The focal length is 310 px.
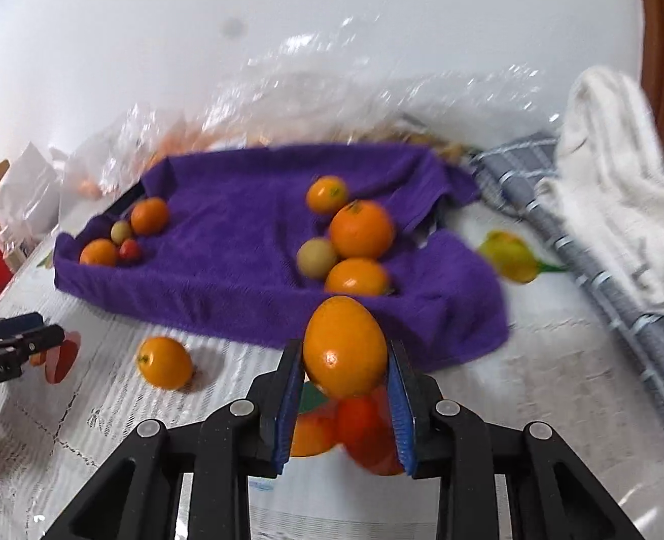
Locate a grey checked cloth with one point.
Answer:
(643, 345)

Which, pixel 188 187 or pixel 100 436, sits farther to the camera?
pixel 188 187

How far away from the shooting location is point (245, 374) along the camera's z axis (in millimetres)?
163

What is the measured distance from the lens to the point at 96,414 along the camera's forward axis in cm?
14.1

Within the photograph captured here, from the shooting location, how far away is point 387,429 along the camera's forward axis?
133 millimetres

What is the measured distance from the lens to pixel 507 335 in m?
0.16

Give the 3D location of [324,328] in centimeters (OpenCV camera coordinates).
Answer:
(-0.3, 2.1, 11.1)

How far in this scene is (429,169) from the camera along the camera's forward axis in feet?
0.84

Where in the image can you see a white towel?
[643, 208]

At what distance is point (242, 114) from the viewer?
0.34 m

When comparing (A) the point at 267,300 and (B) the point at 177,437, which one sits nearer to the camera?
(B) the point at 177,437

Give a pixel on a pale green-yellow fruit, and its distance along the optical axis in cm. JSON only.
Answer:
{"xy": [317, 257], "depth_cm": 19.4}

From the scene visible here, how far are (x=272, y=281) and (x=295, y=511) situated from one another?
0.14 m

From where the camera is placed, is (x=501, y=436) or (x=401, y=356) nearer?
(x=501, y=436)

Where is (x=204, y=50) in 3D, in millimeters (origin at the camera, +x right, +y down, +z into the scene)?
(-189, -318, 346)

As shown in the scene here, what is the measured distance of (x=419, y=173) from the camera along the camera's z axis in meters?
0.27

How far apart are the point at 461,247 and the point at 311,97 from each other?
0.27 metres

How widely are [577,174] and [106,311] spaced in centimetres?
41.8

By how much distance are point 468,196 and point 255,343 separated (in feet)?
0.74

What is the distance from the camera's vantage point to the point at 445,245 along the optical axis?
17.0 cm
